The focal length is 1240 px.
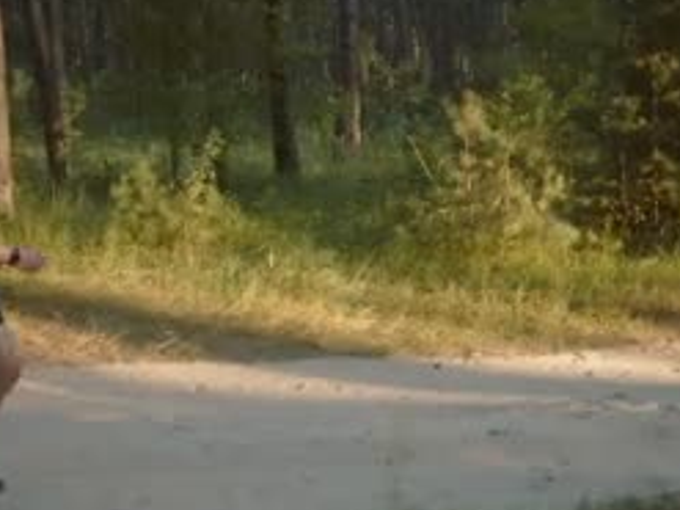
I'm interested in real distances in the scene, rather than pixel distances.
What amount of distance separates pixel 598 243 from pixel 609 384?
4.80 meters

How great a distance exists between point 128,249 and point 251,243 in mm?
1461

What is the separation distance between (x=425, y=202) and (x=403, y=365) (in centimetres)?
407

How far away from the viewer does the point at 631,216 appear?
45.4 ft

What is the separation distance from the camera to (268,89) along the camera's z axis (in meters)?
17.9

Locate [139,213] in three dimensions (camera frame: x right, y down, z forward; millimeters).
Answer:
(-1986, -410, 12310)

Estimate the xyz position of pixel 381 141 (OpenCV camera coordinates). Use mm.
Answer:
(775, -2108, 23081)

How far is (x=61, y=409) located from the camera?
7542 mm

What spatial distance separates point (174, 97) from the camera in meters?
16.6

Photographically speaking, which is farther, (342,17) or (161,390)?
(342,17)

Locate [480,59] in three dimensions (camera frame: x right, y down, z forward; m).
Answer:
(1.86, -2.59, 16.34)

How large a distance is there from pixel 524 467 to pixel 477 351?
3.03 m

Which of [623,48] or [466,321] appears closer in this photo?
[466,321]

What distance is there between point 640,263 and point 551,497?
6739 millimetres

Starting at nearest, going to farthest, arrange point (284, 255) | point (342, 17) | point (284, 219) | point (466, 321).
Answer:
point (466, 321)
point (284, 255)
point (284, 219)
point (342, 17)

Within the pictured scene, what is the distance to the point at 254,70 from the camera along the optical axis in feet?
56.5

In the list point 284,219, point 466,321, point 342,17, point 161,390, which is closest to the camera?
point 161,390

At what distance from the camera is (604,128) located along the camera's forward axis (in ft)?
44.3

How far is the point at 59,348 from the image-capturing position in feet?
29.1

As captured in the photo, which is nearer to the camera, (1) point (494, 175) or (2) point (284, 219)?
(1) point (494, 175)

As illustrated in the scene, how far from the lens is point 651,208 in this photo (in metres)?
13.8

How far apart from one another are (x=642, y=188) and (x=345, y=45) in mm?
10234

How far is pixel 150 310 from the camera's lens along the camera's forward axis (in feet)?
31.7
